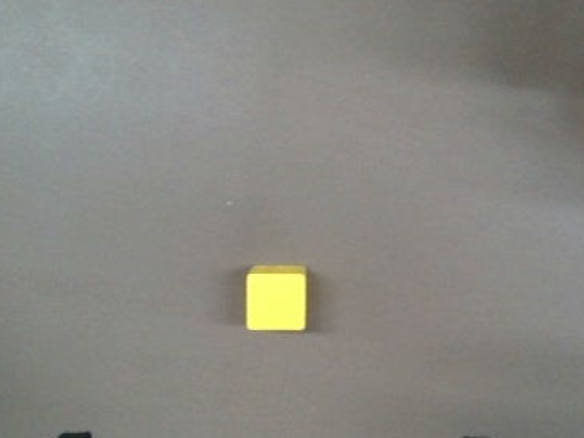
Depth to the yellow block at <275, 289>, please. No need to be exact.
53 cm
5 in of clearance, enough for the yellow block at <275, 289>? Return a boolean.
true
